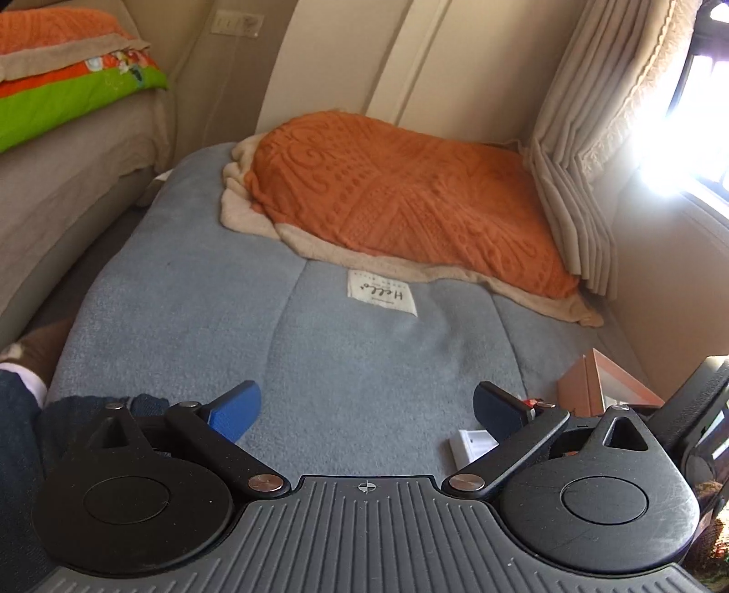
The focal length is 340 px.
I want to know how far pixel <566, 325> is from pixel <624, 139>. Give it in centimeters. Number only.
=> 41.6
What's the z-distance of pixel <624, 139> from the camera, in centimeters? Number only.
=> 48.4
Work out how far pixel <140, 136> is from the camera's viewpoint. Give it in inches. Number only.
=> 28.0
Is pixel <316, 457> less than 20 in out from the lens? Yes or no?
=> yes
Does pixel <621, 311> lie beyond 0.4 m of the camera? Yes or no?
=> yes
